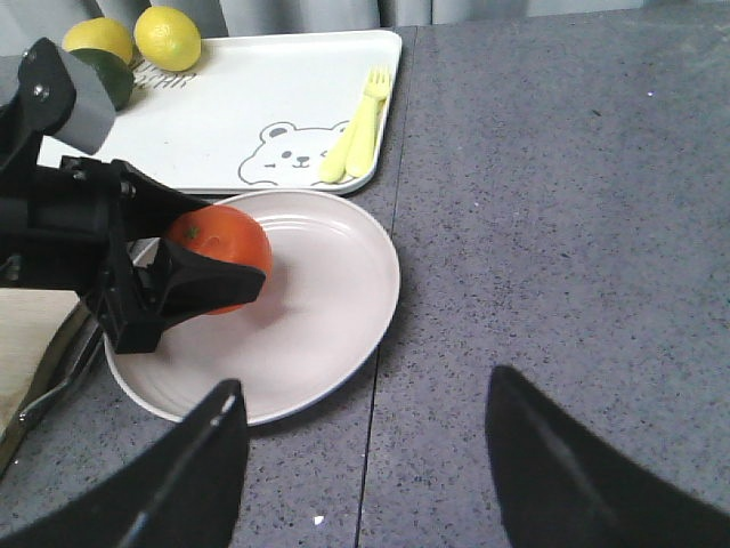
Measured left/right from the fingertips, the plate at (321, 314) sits 1.3 in to the left.
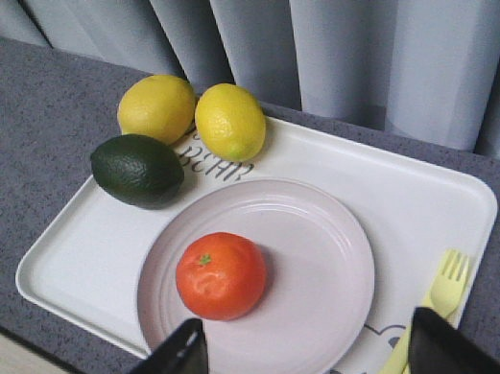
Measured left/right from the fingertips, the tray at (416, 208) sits 3.8 in to the right.
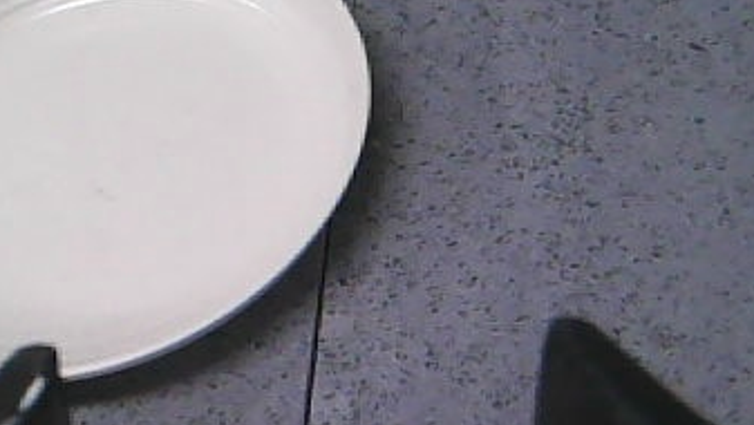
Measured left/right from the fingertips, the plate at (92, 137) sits 3.0 in to the left.
